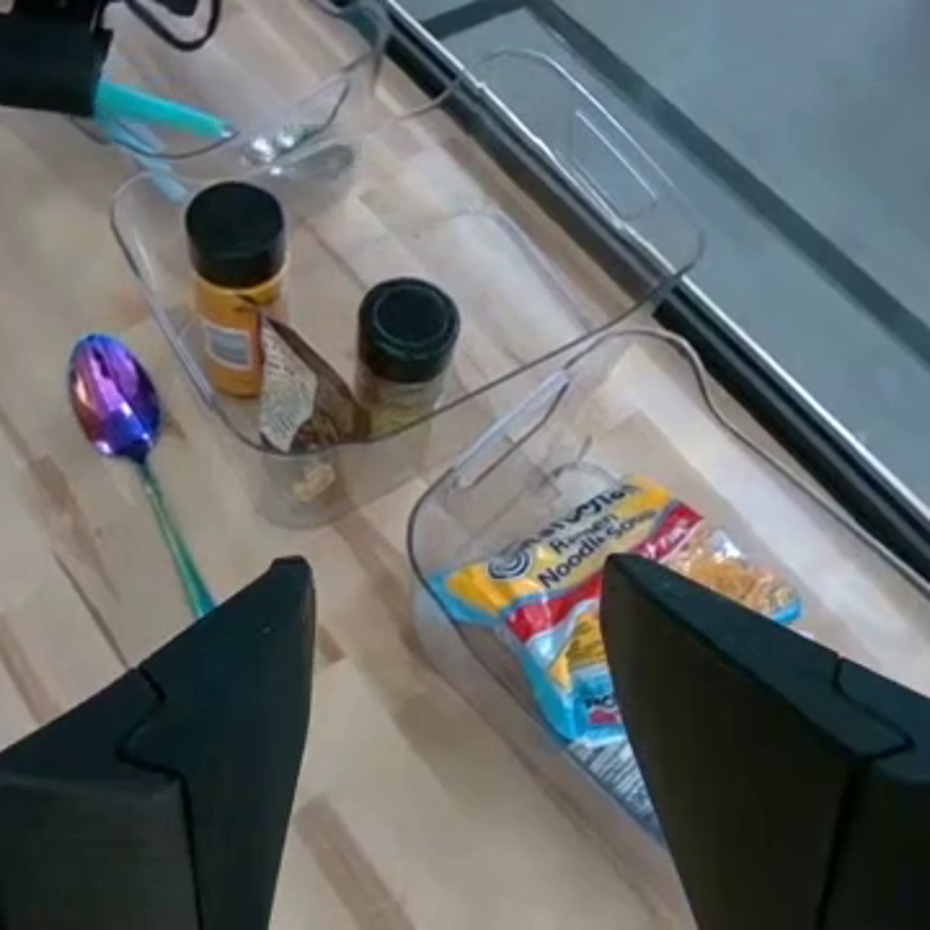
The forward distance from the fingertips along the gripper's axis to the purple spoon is 31.5cm.
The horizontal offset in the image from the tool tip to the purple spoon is 15.6cm left.
